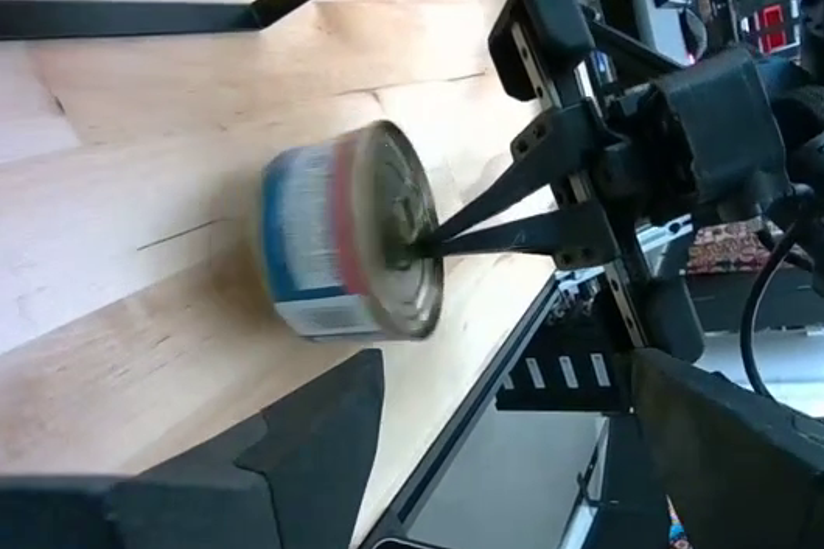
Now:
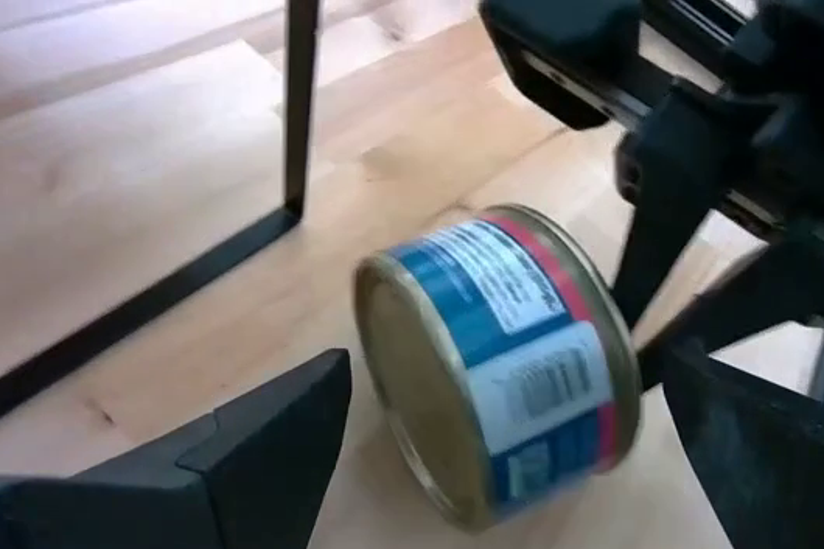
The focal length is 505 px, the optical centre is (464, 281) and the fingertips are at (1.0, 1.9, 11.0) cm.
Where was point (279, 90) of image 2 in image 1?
out of view
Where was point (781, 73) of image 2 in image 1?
[632, 126]
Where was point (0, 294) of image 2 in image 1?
out of view
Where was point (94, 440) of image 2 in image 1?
[38, 118]
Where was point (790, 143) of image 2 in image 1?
[618, 159]
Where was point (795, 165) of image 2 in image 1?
[614, 172]
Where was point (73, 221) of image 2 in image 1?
out of view
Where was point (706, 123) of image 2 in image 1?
[588, 129]
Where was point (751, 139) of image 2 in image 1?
[605, 147]
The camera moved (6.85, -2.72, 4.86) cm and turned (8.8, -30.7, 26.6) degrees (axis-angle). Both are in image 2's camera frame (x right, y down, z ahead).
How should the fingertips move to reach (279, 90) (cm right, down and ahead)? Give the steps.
In image 1: out of view, so can't triangulate
Depth by eye ≈ 23.0 cm
Right of the camera = (x - centre x) × depth / focal length = (279 - 464) × 23.0 / 505 = -8.4 cm
Down from the camera = (y - centre y) × depth / focal length = (90 - 281) × 23.0 / 505 = -8.7 cm
From the fingertips = (right, down, depth) - fingertips = (-8.4, -8.7, 23.0) - (1.0, 1.9, 11.0) = (-9.4, -10.6, 12.0) cm
Is that point where the fingertips would close? no
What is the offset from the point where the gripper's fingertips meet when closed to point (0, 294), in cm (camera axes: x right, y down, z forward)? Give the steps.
In image 1: out of view, so can't triangulate
Depth by eye ≈ 15.1 cm
Right of the camera ≈ -14.1 cm
Down from the camera ≈ 0.4 cm
From the fingertips = (right, down, depth) - fingertips = (-14.1, 0.4, 15.1) - (1.0, 1.9, 11.0) = (-15.1, -1.5, 4.1) cm
Is that point where the fingertips would close? no
